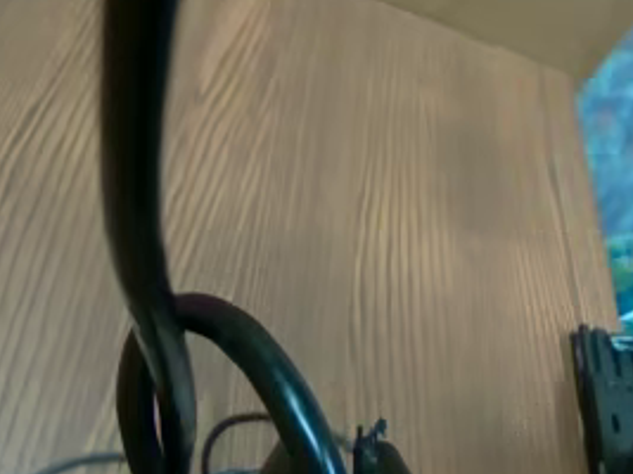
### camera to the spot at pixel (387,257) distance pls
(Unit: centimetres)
65.6

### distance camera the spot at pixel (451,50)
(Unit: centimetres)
88.3

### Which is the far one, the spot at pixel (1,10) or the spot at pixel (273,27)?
spot at pixel (273,27)

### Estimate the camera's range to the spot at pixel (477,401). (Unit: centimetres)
59.6

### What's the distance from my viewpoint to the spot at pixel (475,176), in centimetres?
75.8

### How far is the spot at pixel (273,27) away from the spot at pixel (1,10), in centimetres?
26.0

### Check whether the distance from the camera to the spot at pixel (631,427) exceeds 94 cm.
no

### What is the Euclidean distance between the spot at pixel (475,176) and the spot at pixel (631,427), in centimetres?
27.8

